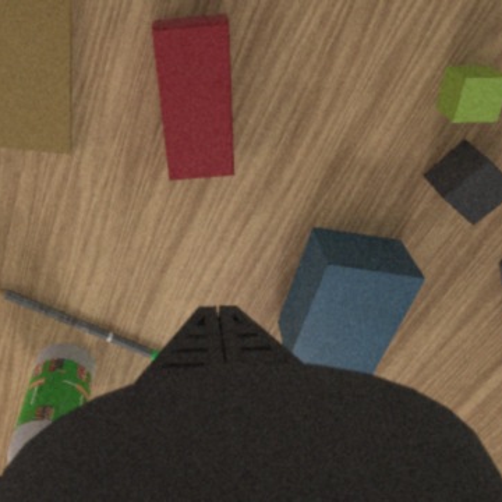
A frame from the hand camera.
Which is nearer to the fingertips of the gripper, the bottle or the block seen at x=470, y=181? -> Go with the block.
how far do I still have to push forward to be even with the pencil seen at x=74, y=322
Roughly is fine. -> Around 17 cm to go.
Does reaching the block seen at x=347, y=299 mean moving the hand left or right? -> Right!
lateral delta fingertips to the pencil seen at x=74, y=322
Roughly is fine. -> Close to 8 cm to the left.
